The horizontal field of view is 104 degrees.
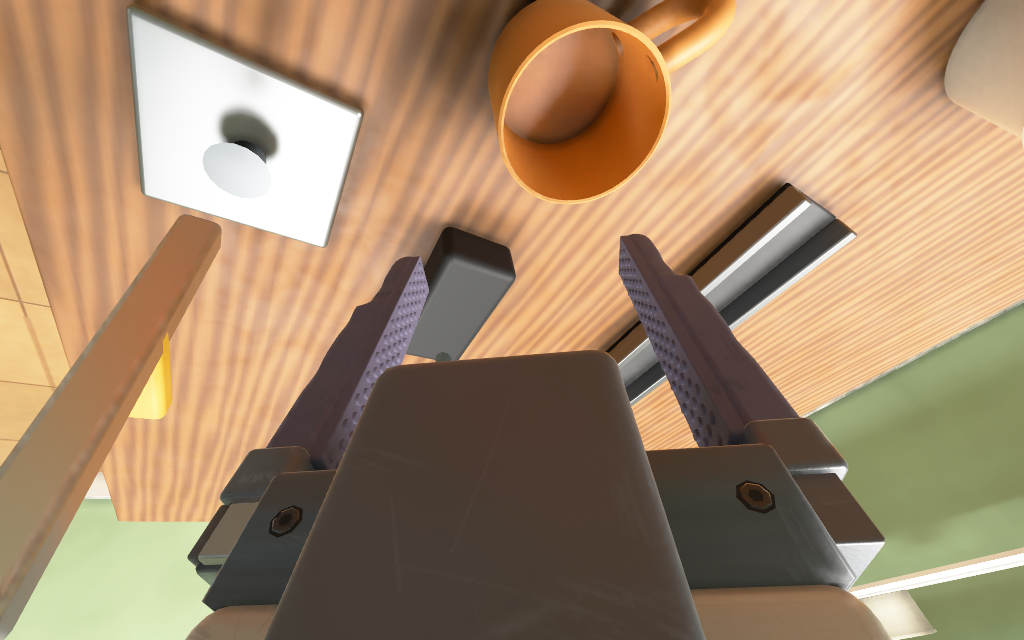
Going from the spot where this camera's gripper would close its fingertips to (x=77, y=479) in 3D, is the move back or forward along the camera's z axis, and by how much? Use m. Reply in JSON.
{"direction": "back", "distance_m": 0.075}

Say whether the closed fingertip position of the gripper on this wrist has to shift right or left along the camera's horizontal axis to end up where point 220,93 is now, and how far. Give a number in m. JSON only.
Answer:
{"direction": "left", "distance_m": 0.133}

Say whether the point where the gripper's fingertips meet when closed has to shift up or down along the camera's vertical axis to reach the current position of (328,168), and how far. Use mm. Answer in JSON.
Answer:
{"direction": "up", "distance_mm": 56}

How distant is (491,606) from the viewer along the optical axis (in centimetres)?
2.8

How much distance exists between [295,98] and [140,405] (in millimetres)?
142

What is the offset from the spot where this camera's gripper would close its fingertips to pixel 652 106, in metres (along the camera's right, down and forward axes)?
(0.056, -0.067, 0.003)

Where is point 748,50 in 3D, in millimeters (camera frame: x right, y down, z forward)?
(121, -138, 204)

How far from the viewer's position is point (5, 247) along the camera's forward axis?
3.283 feet

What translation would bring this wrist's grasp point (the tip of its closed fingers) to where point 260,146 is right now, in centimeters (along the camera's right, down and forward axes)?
(-12.7, -6.2, 3.0)

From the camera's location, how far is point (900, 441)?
76.92 inches

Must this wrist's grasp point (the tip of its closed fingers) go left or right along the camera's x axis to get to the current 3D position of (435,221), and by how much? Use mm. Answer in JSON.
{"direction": "left", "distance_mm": 52}

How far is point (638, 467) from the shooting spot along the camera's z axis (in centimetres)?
3.6

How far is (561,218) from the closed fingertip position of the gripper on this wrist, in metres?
0.110

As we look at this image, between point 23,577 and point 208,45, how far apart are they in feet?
0.617

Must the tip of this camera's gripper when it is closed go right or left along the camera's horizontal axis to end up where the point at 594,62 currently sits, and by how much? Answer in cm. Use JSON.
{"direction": "right", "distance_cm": 3.6}

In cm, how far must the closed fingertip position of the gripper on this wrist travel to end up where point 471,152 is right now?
9.3

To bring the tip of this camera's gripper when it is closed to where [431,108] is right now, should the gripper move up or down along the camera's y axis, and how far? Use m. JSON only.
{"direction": "up", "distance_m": 0.084}

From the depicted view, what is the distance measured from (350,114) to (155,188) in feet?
0.361

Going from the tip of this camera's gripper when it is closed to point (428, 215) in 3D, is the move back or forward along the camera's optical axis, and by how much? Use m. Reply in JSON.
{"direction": "forward", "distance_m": 0.081}

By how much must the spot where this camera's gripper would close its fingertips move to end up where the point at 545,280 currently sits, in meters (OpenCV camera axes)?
(0.022, -0.007, 0.137)
